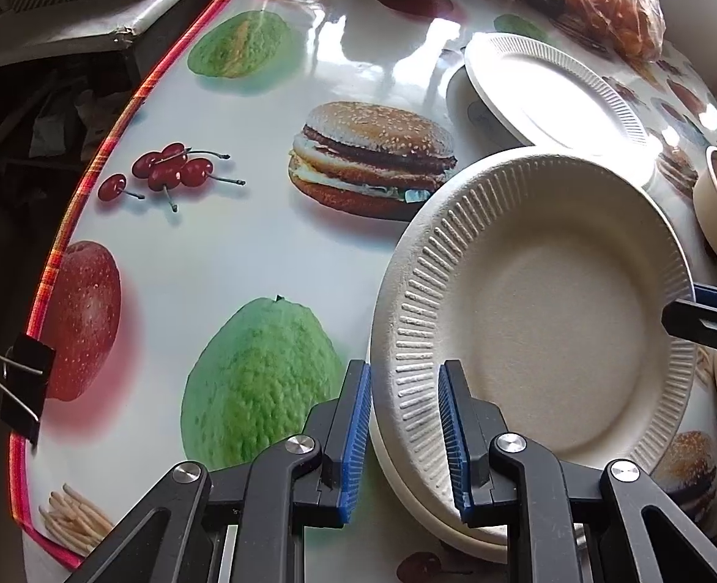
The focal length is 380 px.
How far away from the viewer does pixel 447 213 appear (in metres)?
0.131

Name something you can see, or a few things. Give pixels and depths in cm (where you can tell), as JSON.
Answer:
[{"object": "white plate", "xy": [436, 514], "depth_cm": 11.4}, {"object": "table", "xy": [282, 245], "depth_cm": 17.2}, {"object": "beige ribbed paper plate", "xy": [552, 330], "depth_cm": 14.3}, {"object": "binder clip", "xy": [19, 373]}]

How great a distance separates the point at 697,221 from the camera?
0.232 meters

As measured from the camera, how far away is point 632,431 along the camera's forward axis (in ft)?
0.444

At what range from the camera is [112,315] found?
150 mm

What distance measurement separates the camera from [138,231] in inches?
6.46

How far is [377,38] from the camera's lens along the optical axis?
0.239 m

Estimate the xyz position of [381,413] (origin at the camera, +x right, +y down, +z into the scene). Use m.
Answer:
(0.007, 0.040, 0.119)

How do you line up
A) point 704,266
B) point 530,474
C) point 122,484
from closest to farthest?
point 530,474, point 122,484, point 704,266

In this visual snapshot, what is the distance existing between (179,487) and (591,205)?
0.185 m

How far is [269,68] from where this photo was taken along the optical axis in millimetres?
212

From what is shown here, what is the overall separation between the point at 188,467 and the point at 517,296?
0.433 feet

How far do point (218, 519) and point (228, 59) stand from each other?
258 mm

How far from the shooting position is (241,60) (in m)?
0.211

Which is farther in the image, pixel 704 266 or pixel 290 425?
pixel 704 266

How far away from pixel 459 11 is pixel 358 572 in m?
0.427

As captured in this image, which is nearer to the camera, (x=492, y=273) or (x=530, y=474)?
(x=530, y=474)

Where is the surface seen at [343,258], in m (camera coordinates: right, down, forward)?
(-0.007, -0.015, 0.174)
